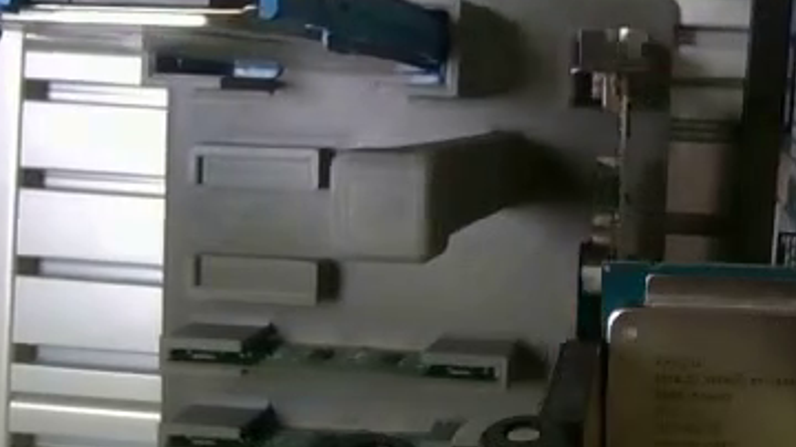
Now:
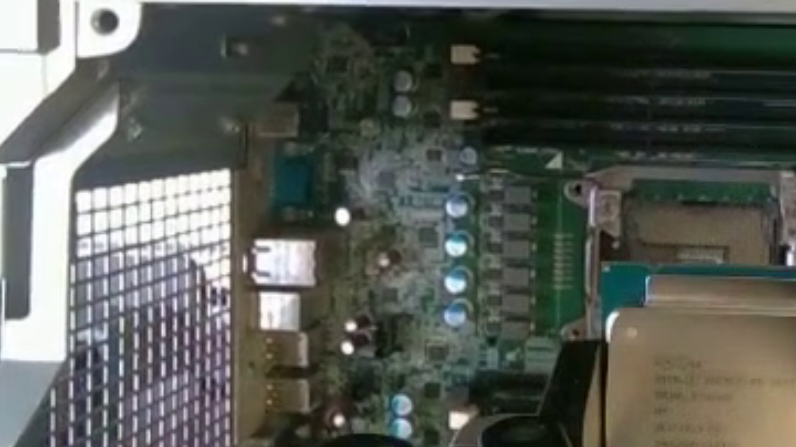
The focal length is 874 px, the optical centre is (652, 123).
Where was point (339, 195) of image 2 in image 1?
out of view
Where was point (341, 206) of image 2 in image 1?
out of view
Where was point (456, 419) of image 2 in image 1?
out of view
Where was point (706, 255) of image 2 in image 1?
out of view
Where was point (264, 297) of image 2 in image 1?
out of view
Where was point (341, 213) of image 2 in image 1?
out of view
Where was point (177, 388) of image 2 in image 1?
out of view
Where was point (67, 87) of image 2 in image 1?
out of view
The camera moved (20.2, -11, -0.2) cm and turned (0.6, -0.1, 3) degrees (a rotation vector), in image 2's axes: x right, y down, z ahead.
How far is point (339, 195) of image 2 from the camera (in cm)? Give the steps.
Same point in image 1: out of view, so can't triangulate
Estimated depth ≈ 34.3 cm
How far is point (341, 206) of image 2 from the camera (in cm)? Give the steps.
Same point in image 1: out of view, so can't triangulate
Estimated depth ≈ 34.3 cm
